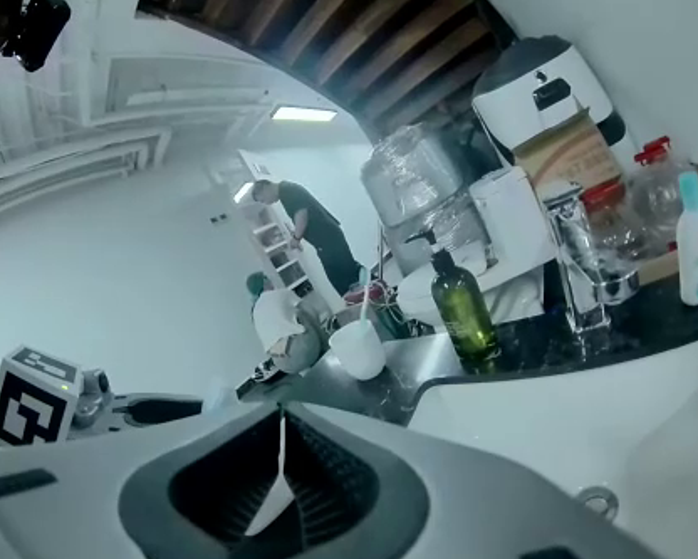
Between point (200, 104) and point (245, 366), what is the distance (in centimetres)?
230.7

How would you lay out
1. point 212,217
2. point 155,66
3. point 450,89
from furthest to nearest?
point 212,217 → point 450,89 → point 155,66

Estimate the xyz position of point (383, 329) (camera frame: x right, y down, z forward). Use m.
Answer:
(0.181, 0.258, 1.315)

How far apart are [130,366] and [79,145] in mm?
1653

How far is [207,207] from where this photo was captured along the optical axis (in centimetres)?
210.4

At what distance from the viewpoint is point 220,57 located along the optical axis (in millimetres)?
1343

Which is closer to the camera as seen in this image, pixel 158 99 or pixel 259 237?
pixel 158 99

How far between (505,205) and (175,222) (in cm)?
228.4

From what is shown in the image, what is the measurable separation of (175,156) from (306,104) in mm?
1988

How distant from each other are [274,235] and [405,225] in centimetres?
163.6

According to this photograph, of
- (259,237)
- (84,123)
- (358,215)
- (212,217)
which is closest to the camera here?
(84,123)

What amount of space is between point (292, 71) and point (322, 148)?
2.503 meters

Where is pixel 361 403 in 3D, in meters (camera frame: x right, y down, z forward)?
(0.024, 0.185, 0.363)

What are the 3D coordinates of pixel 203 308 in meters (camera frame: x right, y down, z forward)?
(-1.183, 0.242, 1.845)

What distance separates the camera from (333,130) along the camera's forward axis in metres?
4.194

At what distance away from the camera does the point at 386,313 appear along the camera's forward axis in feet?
4.622

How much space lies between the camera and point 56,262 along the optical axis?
1.049 metres

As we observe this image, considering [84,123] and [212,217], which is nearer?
[84,123]

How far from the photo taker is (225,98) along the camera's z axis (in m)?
1.821

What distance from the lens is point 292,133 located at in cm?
337.6

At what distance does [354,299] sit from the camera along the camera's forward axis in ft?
4.783

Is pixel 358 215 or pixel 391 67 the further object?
pixel 358 215

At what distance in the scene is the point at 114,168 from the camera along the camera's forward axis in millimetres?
1420
